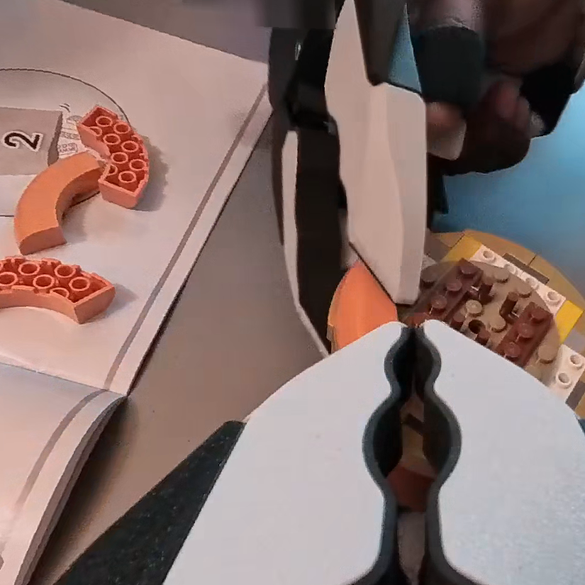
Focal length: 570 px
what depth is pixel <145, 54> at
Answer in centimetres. 32.5 cm.
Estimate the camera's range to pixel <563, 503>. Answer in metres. 0.070 m.
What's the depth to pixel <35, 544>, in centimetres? 17.5 cm.
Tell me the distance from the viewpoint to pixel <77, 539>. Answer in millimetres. 183 mm.
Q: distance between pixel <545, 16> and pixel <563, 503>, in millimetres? 209 mm.
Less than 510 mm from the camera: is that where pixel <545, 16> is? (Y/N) Y.
